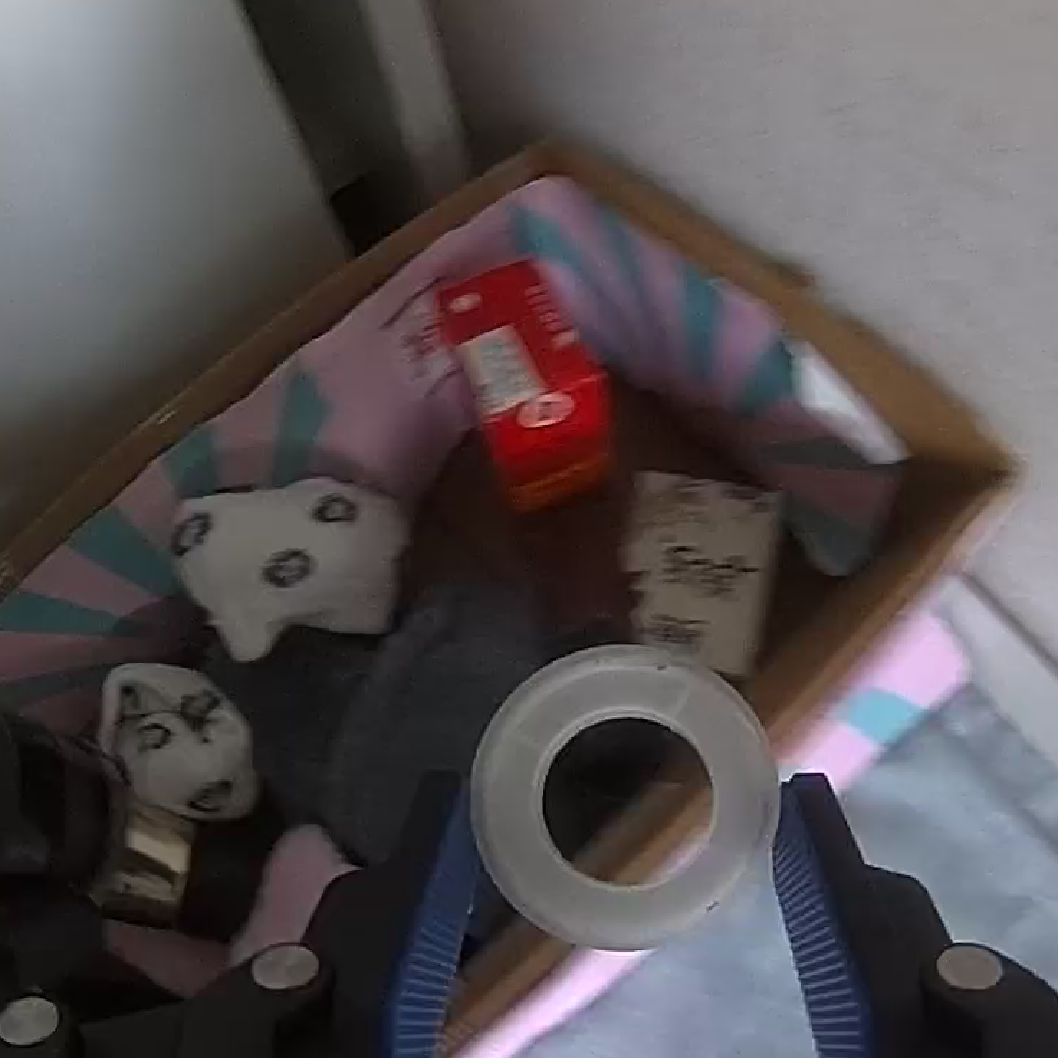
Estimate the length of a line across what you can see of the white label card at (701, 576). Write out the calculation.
Physical size ~ 4.6 cm
Edge pixels: (623, 564), (772, 588)
Size in pixels = sqrt((772 - 623)**2 + (588 - 564)**2) = 151 px
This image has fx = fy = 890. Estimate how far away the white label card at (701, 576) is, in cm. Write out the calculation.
Depth = focal length * physical size / size in pixels = 890 * 4.6 / 151 = 27.1 cm
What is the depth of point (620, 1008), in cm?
24.6
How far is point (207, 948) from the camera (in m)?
0.206
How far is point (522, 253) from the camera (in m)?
0.276
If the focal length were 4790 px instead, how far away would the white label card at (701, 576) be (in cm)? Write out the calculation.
Depth = focal length * physical size / size in pixels = 4790 * 4.6 / 151 = 145.9 cm
